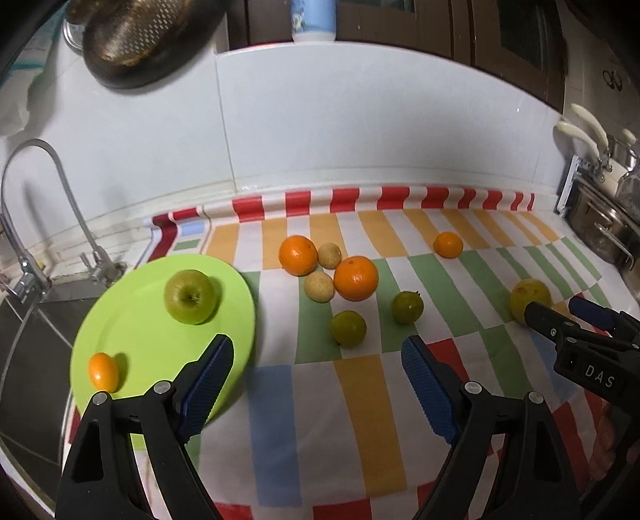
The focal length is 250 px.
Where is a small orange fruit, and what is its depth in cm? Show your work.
Pixel: (356, 273)
Endpoints: (333, 278), (378, 278)
Apparent size = 378 - 333 = 45 px
True size: about 4.1 cm
Depth = focal length * true size / apparent size = 250 * 4.1 / 45 = 22.8 cm
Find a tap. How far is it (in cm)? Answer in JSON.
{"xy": [105, 271], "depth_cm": 26.8}
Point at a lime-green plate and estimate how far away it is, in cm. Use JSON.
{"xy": [130, 324], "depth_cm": 20.6}
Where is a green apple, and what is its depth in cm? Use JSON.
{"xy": [192, 299], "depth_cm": 18.8}
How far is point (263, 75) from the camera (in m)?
0.230
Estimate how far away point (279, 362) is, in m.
0.185
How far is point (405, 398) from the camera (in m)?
0.157
